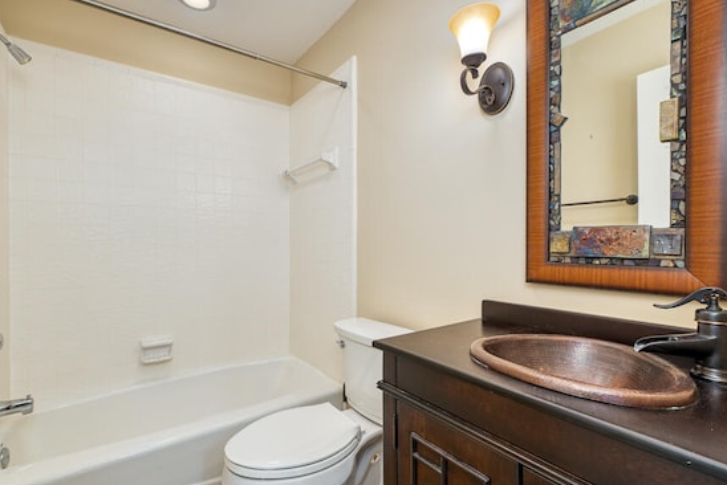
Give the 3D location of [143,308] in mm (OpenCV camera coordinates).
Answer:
(-1283, 382, 1932)

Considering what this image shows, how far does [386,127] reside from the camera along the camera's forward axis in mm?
1636

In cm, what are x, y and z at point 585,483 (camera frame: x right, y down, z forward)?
(34, 37, 55)

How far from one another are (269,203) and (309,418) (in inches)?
58.0

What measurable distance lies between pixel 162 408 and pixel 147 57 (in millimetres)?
2045

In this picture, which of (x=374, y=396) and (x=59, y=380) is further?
(x=59, y=380)

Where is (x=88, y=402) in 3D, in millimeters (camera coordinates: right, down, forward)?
(-1455, 843, 1724)

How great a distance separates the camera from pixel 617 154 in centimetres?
94

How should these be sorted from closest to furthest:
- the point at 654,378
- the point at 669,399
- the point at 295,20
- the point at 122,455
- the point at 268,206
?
the point at 669,399 → the point at 654,378 → the point at 122,455 → the point at 295,20 → the point at 268,206

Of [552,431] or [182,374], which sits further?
[182,374]

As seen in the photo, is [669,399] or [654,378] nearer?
[669,399]

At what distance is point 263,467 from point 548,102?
1.42 m

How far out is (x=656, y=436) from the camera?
0.48 meters

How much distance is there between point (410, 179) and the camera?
4.96 ft

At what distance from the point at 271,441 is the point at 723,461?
1191mm

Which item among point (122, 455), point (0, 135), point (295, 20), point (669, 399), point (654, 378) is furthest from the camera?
point (295, 20)

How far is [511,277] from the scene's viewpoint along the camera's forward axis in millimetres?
1150

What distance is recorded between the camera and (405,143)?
1.54 m

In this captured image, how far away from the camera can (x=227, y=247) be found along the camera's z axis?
7.30ft

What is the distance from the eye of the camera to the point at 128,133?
1.89 metres

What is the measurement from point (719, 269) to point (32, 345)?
2.60 meters

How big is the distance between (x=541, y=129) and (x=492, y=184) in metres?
0.22

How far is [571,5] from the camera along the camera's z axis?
1.01 metres
